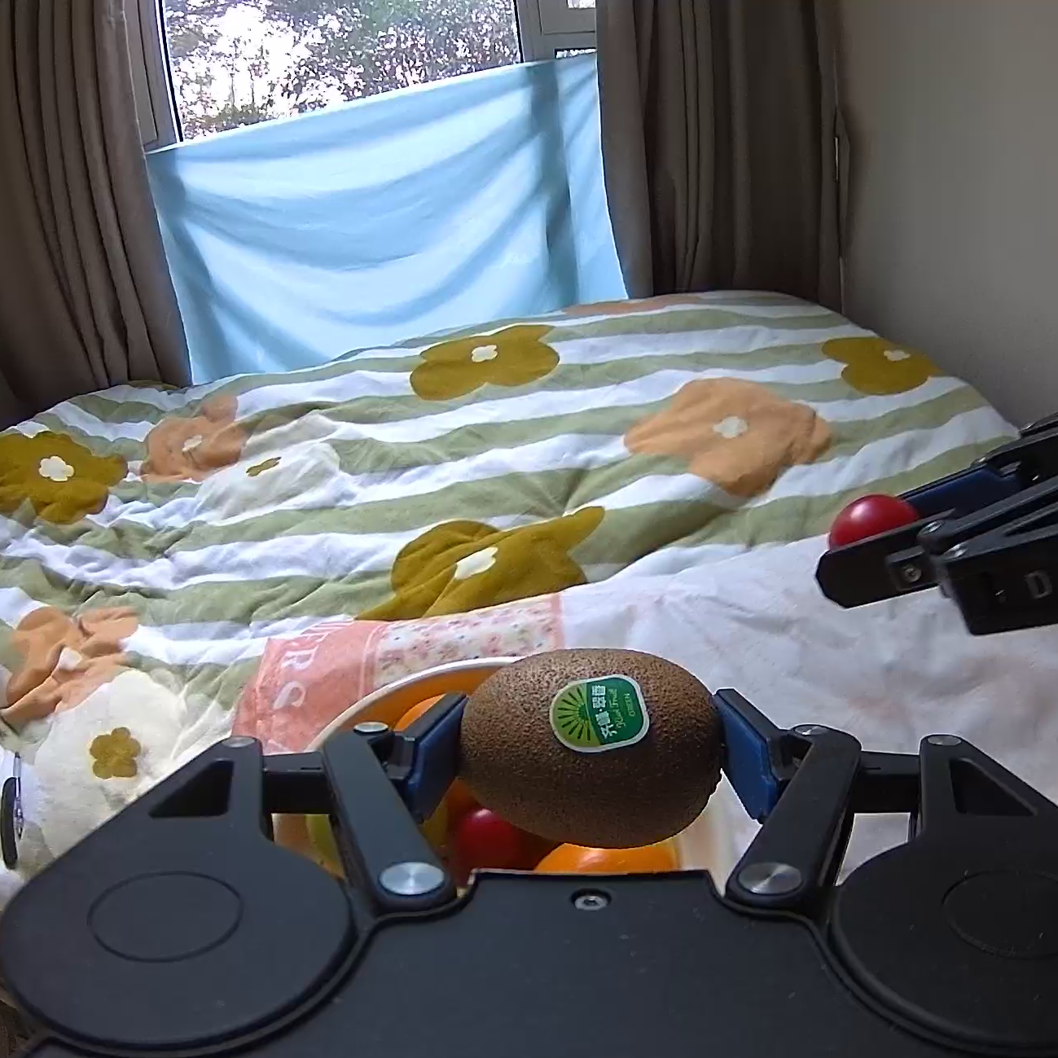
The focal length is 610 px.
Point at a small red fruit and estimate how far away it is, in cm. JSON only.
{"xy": [486, 839], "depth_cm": 21.7}
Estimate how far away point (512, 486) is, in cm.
76.8
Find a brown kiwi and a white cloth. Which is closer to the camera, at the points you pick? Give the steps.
Brown kiwi: pixel (592, 757), depth ≈ 12.2 cm
White cloth: pixel (888, 676), depth ≈ 29.2 cm
Depths: 12.2 < 29.2
Closer: brown kiwi
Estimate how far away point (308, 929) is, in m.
0.05
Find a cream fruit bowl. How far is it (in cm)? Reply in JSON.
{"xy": [376, 700], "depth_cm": 27.2}
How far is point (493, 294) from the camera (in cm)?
139.1
